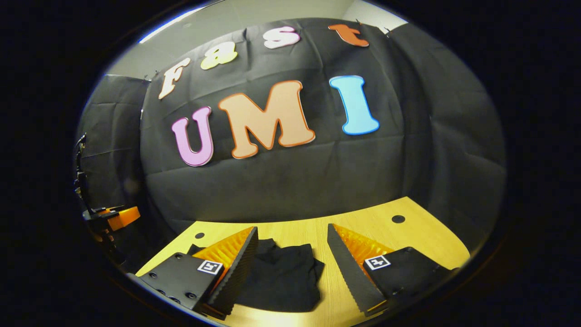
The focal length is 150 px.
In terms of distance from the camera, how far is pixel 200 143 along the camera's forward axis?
0.61 m

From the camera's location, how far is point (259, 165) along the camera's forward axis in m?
0.61

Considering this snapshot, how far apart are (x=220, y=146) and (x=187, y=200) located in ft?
1.38

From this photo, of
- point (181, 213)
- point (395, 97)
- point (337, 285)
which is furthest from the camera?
point (181, 213)

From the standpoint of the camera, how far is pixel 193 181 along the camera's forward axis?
668 millimetres

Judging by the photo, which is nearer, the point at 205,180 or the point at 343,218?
the point at 343,218

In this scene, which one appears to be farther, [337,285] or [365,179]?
[365,179]

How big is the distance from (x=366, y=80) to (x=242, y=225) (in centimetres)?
94.5

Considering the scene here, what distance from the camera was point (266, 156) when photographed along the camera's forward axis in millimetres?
592

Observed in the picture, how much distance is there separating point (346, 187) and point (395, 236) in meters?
0.30

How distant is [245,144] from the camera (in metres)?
0.59

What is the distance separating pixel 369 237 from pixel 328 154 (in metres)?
0.38

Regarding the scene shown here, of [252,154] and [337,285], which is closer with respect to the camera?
[337,285]

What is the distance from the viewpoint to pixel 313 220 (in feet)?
1.96

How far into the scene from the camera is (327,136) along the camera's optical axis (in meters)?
0.54

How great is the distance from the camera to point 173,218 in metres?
0.76

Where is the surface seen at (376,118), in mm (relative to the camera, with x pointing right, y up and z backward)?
(367, 276, -495)

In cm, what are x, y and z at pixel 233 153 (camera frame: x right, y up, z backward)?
(-23.2, 12.0, -60.5)

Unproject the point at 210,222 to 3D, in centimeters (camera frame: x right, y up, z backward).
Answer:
(-42.7, -27.9, -71.9)

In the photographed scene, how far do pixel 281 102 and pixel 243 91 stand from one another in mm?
184

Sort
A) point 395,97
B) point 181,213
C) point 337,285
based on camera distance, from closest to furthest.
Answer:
point 337,285
point 395,97
point 181,213

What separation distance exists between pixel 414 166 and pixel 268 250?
738 mm

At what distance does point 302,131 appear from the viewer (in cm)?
54.9
